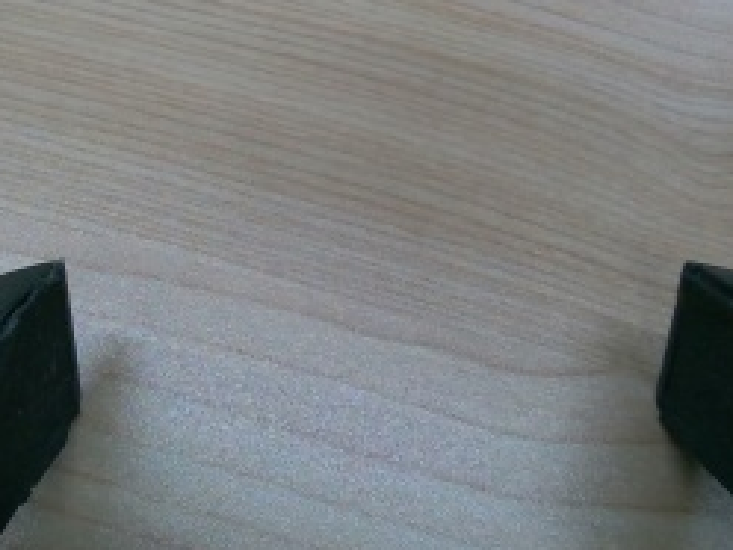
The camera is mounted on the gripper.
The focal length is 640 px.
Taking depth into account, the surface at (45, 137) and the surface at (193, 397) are 5.9 cm apart.
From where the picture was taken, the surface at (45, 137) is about 11.6 cm away.
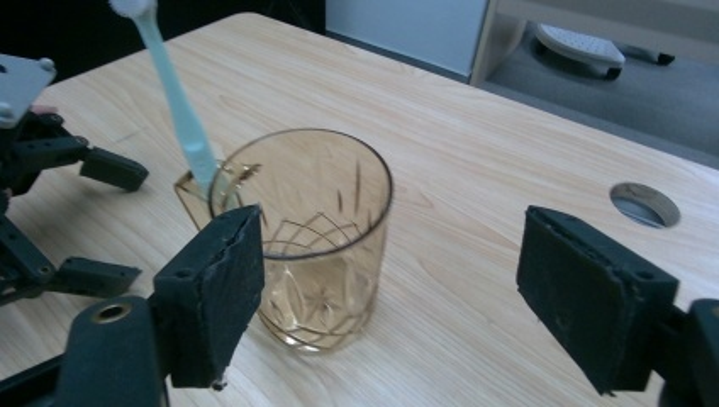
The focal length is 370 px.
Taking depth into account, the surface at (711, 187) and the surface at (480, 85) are 146.9 cm apart.
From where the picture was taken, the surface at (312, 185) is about 20.4 cm away.
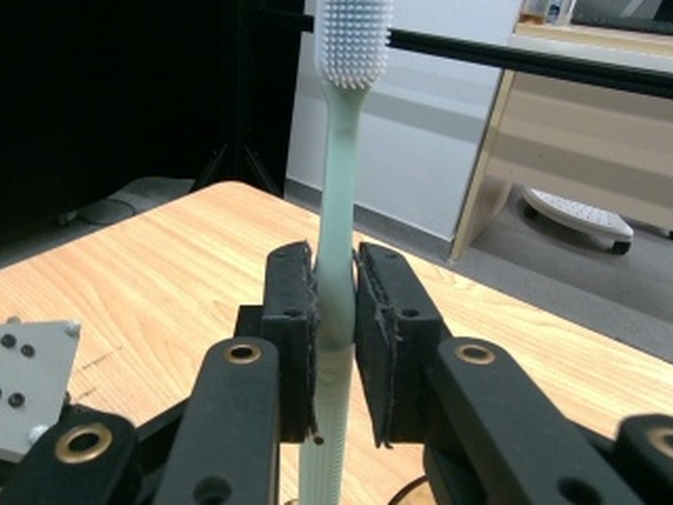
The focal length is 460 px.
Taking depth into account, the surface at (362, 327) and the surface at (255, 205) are 44.9 cm apart.
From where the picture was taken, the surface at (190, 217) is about 48.1 cm away.
